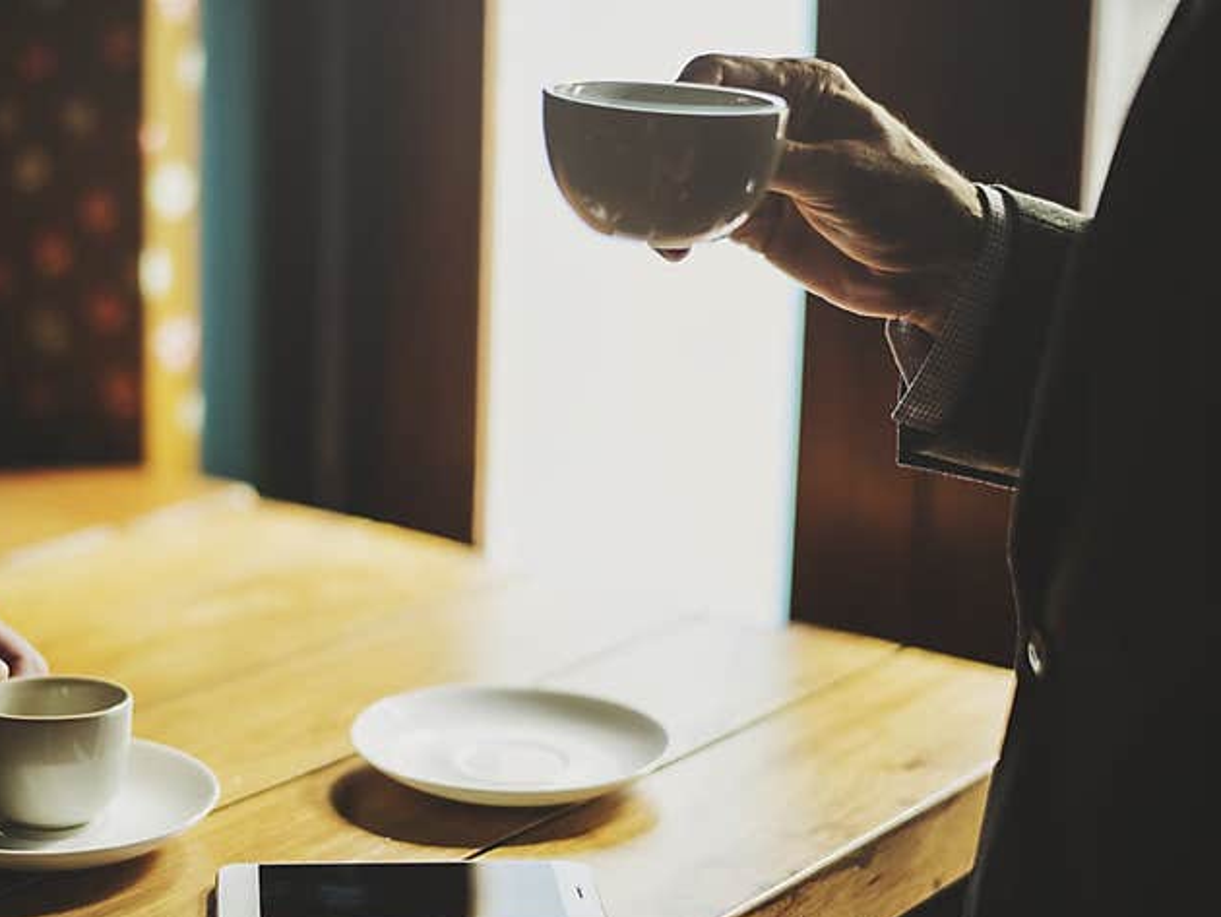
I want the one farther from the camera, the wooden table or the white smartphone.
wooden table
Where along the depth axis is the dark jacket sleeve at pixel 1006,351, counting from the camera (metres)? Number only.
1.3
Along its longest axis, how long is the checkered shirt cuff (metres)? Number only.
0.1
